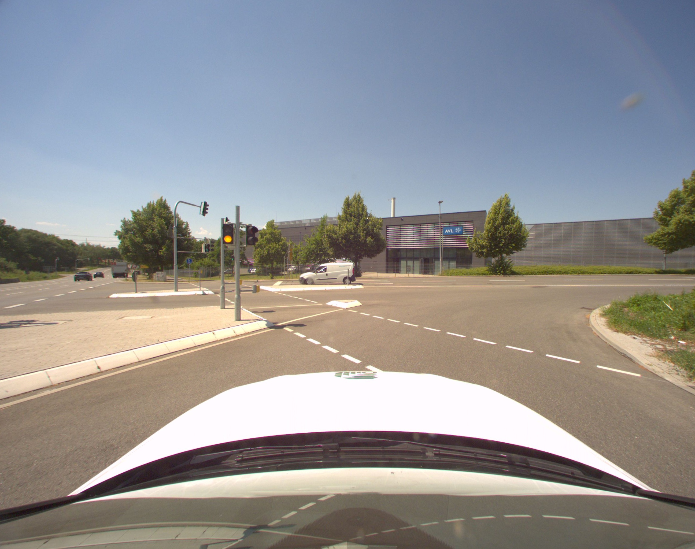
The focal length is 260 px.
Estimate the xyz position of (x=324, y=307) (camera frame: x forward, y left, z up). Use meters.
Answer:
(10.72, 1.17, -1.42)

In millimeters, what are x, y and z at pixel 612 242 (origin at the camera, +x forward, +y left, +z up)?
(38648, -38598, 4484)

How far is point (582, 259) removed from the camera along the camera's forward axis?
40.4m

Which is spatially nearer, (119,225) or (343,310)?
(343,310)

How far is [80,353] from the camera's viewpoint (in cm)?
446

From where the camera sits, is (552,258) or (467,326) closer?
(467,326)

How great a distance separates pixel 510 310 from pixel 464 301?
252 cm

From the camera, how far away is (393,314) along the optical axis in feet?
30.3

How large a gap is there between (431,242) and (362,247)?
94.4 ft

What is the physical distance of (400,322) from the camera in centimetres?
799

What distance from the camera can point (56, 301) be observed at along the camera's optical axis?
43.9ft

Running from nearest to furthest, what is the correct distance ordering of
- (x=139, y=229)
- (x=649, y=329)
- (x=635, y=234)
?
(x=649, y=329) → (x=139, y=229) → (x=635, y=234)

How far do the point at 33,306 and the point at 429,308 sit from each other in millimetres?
17570

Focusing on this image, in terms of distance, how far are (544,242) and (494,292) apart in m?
35.8

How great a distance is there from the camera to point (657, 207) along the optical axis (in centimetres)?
2558

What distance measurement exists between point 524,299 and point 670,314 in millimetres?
5977

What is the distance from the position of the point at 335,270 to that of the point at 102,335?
16246 millimetres

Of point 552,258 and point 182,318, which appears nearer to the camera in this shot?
point 182,318

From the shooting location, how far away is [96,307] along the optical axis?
11152 mm

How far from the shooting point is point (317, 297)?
14.1 m

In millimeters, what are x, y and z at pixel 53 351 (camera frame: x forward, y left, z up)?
(4622, 5316, -1368)

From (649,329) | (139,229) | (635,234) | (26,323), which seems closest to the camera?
(649,329)

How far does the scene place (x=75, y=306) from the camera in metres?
11.4
